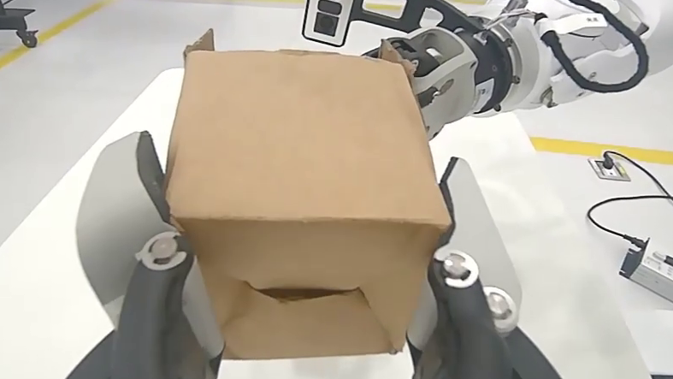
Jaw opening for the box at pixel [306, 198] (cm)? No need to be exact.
That'd be about 6 cm.

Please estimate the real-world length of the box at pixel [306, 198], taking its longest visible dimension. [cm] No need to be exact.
Around 10 cm, longest side.

